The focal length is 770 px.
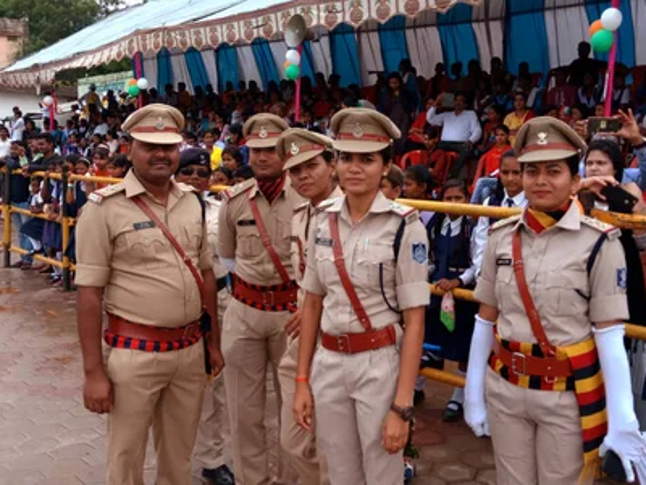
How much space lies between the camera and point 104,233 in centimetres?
315

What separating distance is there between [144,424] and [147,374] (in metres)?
0.23

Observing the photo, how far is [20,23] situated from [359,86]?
107ft

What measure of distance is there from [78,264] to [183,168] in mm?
1777

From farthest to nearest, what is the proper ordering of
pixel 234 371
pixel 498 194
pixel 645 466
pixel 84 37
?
pixel 84 37 → pixel 498 194 → pixel 234 371 → pixel 645 466

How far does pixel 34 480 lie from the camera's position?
4166 millimetres

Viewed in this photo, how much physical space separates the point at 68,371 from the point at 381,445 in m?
4.02

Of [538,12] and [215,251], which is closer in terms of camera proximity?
[215,251]

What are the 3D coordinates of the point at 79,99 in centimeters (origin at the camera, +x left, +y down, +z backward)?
(789, -464, -2513)

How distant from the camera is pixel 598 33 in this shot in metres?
6.42

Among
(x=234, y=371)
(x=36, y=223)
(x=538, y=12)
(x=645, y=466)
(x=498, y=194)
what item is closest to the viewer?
(x=645, y=466)

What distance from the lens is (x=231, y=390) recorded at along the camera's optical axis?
379 centimetres

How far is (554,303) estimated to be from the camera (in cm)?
249

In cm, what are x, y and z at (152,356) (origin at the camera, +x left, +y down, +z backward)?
(71, 48, -324)

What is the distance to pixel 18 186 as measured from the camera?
10.2 metres

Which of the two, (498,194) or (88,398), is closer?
(88,398)

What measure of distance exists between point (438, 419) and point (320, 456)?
6.70 feet

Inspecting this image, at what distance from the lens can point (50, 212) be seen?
29.9 ft

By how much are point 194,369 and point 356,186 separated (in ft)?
3.94

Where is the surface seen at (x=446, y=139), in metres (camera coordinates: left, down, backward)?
(-1.71, -1.42, -10.59)

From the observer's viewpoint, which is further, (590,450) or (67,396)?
(67,396)

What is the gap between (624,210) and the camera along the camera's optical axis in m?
3.29

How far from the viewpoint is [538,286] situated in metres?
2.51
